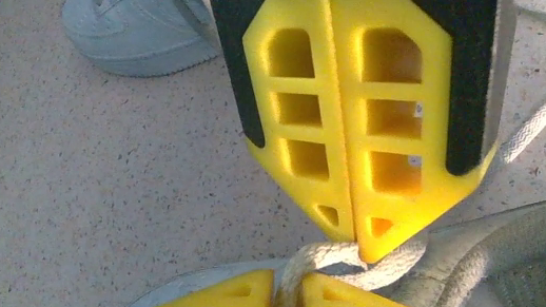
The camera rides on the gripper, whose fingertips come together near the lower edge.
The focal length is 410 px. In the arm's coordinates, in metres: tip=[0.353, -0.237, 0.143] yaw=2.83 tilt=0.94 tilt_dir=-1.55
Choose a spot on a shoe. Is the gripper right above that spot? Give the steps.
Shoe: pixel (139, 18)
Going straight down, the gripper lands at: (286, 295)
Gap right in the picture ≈ -0.135 m
Gap up in the picture ≈ 0.173 m
Picture right, in the arm's axes = (cos(yaw), sin(yaw)) = (cos(2.83), sin(2.83)) = (-0.952, 0.307)
Picture up, in the arm's axes = (-sin(yaw), cos(yaw)) = (-0.307, -0.952)
Move = gap right * picture right + gap up * picture up = -0.135 * (-0.952, 0.307) + 0.173 * (-0.307, -0.952) = (0.075, -0.206) m
Goal = tip + move = (0.353, -0.237) + (0.075, -0.206) = (0.428, -0.443) m
Length of the move = sqrt(0.075^2 + (-0.206)^2) = 0.219 m
Lined up (within 0.02 m)? 0.219 >= 0.02, so no
